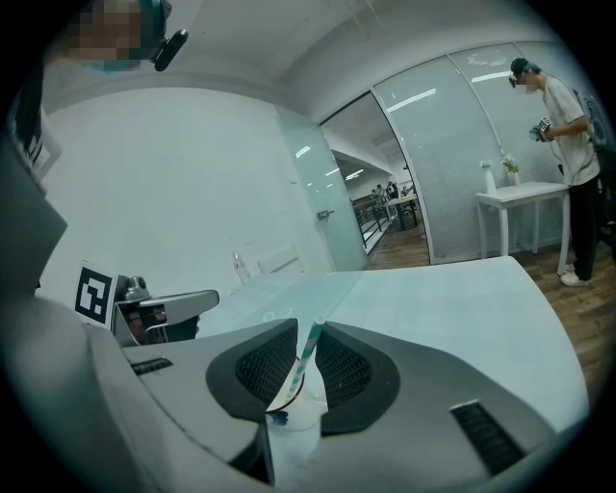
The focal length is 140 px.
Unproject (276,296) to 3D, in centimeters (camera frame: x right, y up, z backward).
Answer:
(-12.8, -20.0, -55.4)

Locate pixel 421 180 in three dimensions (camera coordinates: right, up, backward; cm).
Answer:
(126.2, 73.6, -132.5)

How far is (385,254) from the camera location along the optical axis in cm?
242.7

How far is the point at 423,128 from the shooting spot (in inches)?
42.47

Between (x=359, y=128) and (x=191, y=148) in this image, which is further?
(x=359, y=128)

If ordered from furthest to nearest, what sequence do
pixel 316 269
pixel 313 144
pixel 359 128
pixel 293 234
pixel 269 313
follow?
pixel 359 128 → pixel 313 144 → pixel 316 269 → pixel 293 234 → pixel 269 313

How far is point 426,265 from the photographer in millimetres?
1581

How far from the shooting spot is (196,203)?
0.747 meters

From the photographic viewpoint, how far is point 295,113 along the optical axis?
1434 mm

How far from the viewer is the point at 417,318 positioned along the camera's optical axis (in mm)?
223

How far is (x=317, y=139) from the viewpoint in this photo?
1.655m

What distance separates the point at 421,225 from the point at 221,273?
3996 millimetres

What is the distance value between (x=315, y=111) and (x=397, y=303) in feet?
8.383

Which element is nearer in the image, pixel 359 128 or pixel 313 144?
pixel 313 144

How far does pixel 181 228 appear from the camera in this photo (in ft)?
2.214

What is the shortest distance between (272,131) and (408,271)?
1.658 metres

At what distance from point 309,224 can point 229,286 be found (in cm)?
89.8
